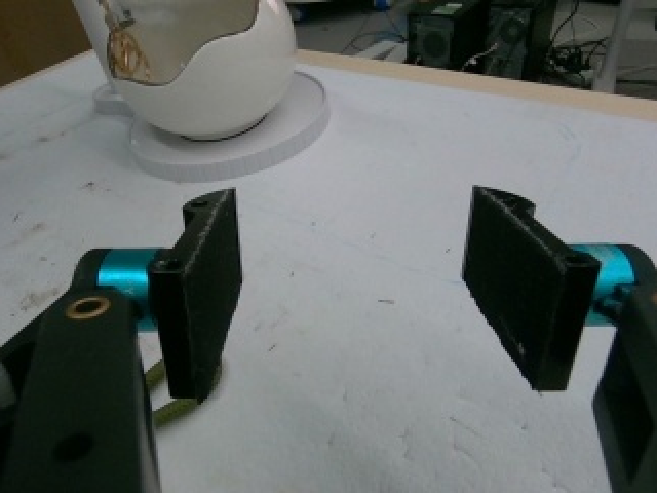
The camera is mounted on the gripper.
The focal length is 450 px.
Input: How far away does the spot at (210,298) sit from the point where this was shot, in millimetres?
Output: 88 millimetres.
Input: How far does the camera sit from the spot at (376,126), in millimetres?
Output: 346 millimetres.
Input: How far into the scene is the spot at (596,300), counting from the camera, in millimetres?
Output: 84 millimetres.
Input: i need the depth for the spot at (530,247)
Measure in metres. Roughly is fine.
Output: 0.09 metres.
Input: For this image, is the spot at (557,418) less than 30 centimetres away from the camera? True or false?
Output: True.
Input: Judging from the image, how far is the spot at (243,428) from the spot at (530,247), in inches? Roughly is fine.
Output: 5 inches.
